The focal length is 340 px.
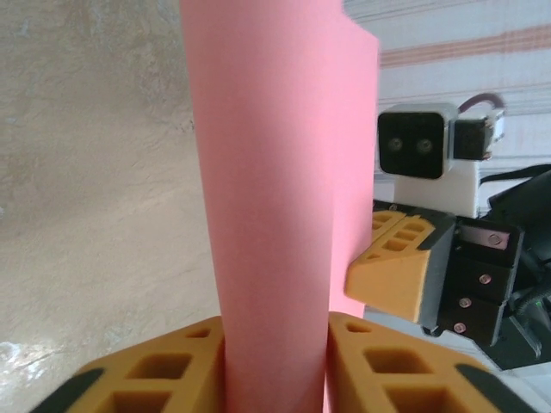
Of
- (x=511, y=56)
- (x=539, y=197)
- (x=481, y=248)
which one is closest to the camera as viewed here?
(x=481, y=248)

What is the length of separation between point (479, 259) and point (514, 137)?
1.688ft

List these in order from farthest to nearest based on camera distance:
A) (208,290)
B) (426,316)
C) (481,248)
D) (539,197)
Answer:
(208,290), (539,197), (481,248), (426,316)

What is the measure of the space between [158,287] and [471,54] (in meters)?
0.609

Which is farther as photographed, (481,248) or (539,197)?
(539,197)

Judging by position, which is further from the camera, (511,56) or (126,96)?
(511,56)

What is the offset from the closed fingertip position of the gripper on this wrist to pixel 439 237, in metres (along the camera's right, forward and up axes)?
(0.080, 0.067, 0.018)

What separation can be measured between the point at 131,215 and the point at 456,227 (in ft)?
0.733

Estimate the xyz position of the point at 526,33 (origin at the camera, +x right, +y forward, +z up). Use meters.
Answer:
(0.405, 0.530, 0.272)

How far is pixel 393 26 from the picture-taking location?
592 mm

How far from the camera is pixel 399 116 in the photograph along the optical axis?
0.644ft

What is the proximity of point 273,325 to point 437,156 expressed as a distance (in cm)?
16.6

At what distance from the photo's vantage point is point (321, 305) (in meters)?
0.069

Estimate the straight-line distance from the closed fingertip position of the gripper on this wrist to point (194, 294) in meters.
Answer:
0.258

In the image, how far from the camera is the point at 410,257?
0.146m

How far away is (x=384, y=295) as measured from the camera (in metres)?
0.149

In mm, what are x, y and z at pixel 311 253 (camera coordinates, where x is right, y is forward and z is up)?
(7, 64, -9)

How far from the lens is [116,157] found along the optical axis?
24.3 cm

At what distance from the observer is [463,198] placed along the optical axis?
19.2 centimetres

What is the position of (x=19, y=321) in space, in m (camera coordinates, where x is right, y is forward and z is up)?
(-0.141, 0.185, -0.065)

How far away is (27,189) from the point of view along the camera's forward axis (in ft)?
0.613

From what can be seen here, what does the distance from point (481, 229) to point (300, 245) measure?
0.534ft

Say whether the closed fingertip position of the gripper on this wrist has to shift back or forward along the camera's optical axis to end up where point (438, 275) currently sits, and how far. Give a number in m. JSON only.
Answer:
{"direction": "forward", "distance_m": 0.072}

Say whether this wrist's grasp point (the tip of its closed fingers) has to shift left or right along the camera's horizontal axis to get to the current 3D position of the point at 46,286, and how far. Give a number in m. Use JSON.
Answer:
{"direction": "left", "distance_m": 0.136}

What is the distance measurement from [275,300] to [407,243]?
0.114 meters

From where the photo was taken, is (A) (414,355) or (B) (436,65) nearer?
(A) (414,355)

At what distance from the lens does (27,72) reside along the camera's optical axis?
7.31 inches
